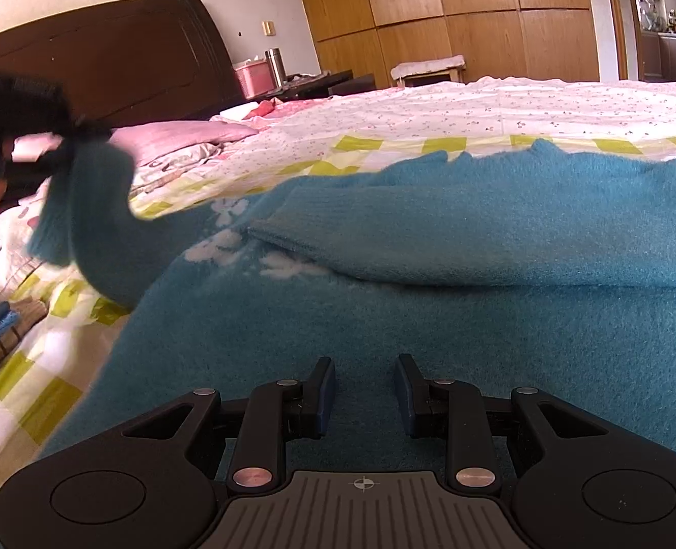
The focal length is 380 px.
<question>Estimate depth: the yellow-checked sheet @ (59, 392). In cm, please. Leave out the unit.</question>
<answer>21.8</answer>
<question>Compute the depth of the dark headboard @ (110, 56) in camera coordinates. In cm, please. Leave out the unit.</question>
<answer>87.8</answer>
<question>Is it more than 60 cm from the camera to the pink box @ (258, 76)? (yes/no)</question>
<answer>yes</answer>
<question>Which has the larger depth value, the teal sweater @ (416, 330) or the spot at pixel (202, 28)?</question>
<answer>spot at pixel (202, 28)</answer>
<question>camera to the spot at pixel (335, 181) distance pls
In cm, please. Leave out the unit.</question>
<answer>32.8</answer>
